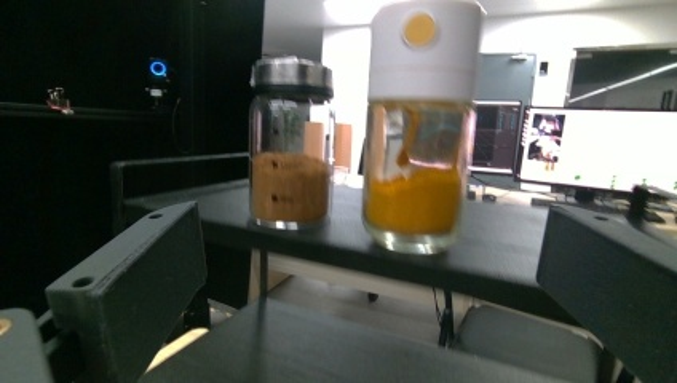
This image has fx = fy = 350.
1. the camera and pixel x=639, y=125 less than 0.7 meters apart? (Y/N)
N
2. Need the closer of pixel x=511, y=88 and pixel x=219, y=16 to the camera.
pixel x=219, y=16
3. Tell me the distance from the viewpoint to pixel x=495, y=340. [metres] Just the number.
1.05
